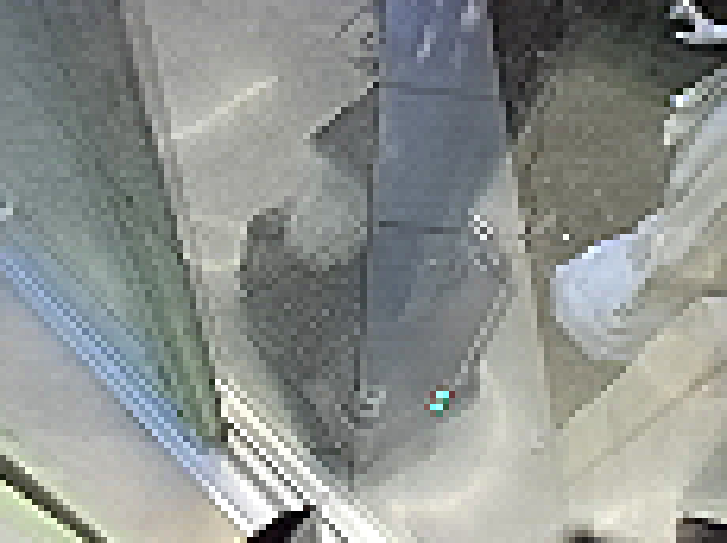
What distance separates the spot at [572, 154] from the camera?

The camera sees the spot at [572, 154] at a depth of 233 mm.

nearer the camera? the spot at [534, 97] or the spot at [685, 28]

Weighing the spot at [534, 97] against the spot at [685, 28] for camera distance, the nearer is the spot at [685, 28].

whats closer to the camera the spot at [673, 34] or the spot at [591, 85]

Of the spot at [673, 34] and the spot at [591, 85], the lower depth value goes to the spot at [673, 34].

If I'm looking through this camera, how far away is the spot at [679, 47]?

The depth of the spot at [679, 47] is 170 mm.

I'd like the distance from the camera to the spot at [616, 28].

Along the camera's viewing axis, the spot at [616, 28] is 183 mm out.

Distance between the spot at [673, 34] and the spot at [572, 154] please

The actual distance between the spot at [673, 34] and the spot at [572, 154] is close to 70 mm.

